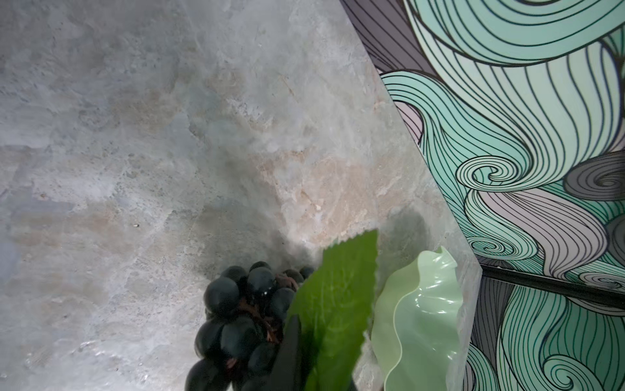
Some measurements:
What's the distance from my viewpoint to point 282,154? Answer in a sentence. Point 282,154 is at a depth of 22.0 cm.
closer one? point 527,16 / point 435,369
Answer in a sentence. Between point 527,16 and point 435,369, the lens is nearest to point 527,16.
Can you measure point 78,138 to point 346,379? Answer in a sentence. Taking depth into account, point 78,138 and point 346,379 are 18.1 cm apart.
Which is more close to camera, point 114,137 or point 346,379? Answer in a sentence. Measured from the camera, the closer of point 114,137 and point 346,379 is point 346,379.
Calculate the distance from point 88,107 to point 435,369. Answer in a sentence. Between point 88,107 and point 435,369, the distance is 51.0 cm.
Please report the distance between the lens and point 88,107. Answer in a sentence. Point 88,107 lies at roughly 13.2 cm from the camera.
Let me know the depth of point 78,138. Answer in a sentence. Looking through the camera, point 78,138 is about 13.0 cm away.
